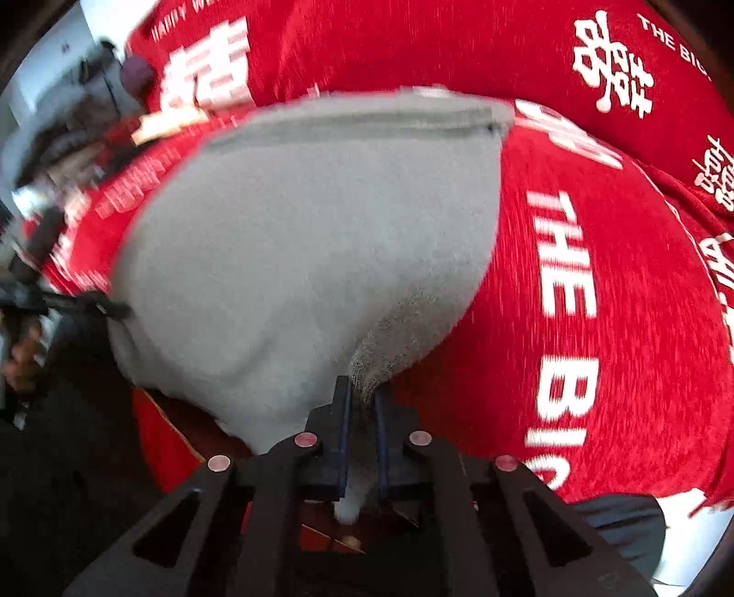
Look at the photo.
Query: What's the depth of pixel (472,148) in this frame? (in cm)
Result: 19.3 centimeters.
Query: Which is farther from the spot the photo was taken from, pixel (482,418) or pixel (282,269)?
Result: Pixel (282,269).
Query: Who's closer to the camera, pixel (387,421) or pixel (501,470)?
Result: Pixel (501,470).
